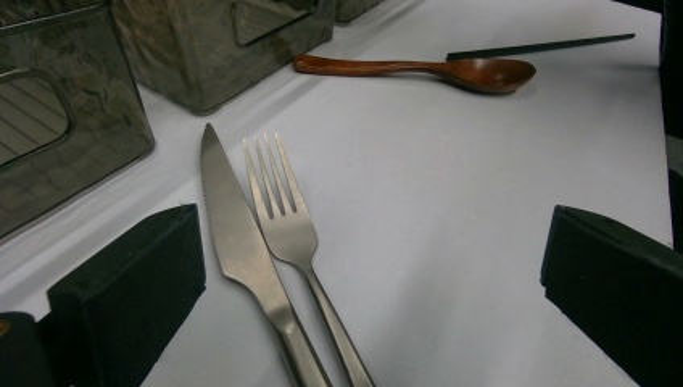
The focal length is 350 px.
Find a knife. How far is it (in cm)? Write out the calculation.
Position in the image: (240, 245)
Opposite edges: (225, 274), (268, 254)
Span in the image = sqrt((268 - 225)^2 + (274 - 254)^2) = 47 px
Real span: about 1.9 cm
Depth = focal length * real span / span in the image = 350 * 1.9 / 47 = 14.1 cm
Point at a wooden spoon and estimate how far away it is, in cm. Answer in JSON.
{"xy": [485, 76], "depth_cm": 25.9}
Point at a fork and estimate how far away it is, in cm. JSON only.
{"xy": [290, 237], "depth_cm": 16.5}
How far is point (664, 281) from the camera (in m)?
0.06
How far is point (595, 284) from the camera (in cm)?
7.0
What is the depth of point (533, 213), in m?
0.19
